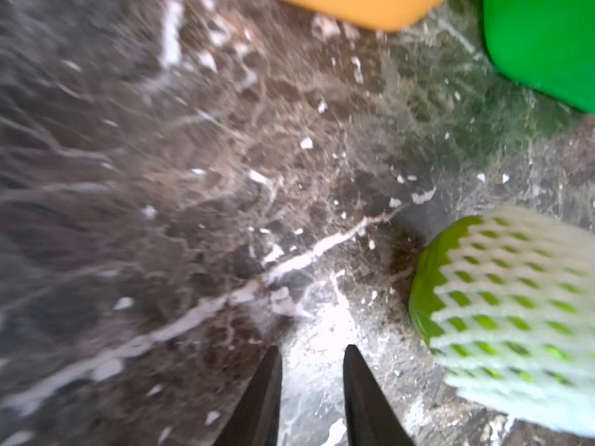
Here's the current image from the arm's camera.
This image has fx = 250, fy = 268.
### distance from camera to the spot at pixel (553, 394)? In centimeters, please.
8.0

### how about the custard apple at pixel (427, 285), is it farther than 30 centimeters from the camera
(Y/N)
N

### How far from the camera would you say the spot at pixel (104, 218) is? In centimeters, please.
9.1

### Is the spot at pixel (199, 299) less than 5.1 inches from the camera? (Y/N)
Y

